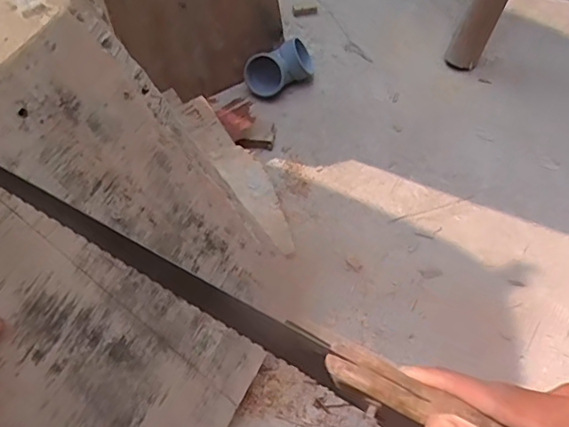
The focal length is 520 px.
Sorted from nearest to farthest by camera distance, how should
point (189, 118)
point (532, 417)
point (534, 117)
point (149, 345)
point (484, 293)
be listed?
1. point (532, 417)
2. point (149, 345)
3. point (484, 293)
4. point (189, 118)
5. point (534, 117)

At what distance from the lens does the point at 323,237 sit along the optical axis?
0.693 meters

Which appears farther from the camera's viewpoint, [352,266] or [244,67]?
[244,67]

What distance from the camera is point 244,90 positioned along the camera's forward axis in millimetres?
871

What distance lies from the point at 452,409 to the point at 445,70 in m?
0.765

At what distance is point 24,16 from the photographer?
3.306ft

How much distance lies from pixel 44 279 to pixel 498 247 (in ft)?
1.803

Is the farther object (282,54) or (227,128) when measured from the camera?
(282,54)

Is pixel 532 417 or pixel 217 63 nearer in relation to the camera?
pixel 532 417

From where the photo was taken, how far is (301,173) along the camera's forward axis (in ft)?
2.513

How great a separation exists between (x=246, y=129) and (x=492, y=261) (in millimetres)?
383

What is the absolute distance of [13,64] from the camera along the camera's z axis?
331mm

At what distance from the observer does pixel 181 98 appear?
83.0cm

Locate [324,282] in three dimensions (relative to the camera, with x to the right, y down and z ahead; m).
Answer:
(0.049, 0.086, 0.652)

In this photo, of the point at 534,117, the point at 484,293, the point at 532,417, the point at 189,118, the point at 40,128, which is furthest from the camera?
the point at 534,117

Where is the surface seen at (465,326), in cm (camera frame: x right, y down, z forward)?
(21.4, 13.3, 62.0)

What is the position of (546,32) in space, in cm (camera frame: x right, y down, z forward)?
(48.4, -33.4, 96.6)

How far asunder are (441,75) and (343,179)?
29.7 cm

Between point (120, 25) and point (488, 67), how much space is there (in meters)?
0.607

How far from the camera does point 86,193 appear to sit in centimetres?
37.5

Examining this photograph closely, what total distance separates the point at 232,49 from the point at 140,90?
475 mm

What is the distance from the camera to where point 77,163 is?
36.9 centimetres

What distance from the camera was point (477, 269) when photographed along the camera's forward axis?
66.7 centimetres
